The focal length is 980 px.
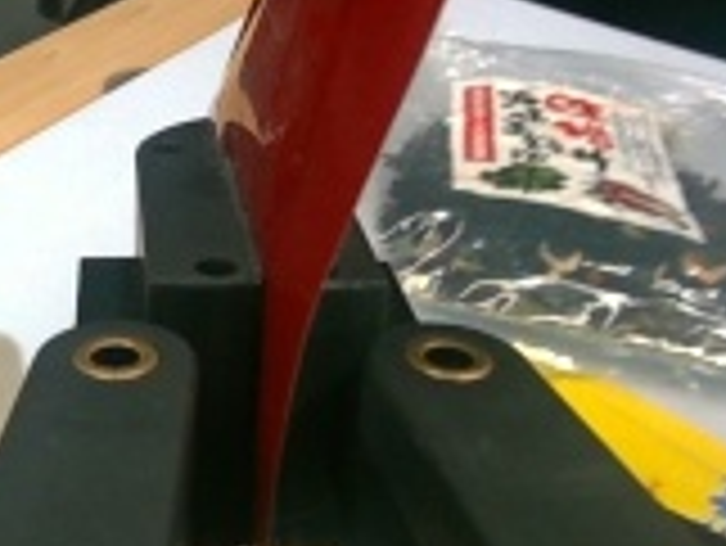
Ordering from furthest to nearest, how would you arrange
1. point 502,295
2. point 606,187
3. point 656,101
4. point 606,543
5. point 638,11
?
point 638,11 → point 656,101 → point 606,187 → point 502,295 → point 606,543

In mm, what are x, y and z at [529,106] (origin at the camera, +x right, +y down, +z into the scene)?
(77, -80, 494)

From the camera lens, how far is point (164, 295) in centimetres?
8.3

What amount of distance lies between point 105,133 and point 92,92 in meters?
0.074

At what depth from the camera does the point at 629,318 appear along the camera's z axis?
0.386 m

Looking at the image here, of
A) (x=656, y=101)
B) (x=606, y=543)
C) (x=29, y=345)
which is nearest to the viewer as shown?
(x=606, y=543)

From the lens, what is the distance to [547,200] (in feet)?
1.375

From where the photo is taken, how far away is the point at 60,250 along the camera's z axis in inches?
15.03

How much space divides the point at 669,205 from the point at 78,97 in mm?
294

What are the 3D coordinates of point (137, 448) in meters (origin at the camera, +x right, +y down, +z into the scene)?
(-0.015, 0.012, 0.066)

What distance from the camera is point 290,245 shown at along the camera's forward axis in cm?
8.2

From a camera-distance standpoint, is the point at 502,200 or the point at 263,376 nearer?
the point at 263,376

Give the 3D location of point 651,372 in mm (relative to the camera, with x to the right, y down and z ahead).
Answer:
(102, 36, 387)

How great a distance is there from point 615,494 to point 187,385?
0.030 meters

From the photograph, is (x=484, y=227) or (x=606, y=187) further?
(x=606, y=187)

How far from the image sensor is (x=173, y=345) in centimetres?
7.8

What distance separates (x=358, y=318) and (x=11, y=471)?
0.113 feet

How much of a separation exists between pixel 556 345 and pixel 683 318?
4.7 centimetres

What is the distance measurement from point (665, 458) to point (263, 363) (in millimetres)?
272

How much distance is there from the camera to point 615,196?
434 mm

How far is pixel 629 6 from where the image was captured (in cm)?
90.5

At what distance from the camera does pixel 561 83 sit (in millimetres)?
524

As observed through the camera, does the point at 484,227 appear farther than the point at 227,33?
No
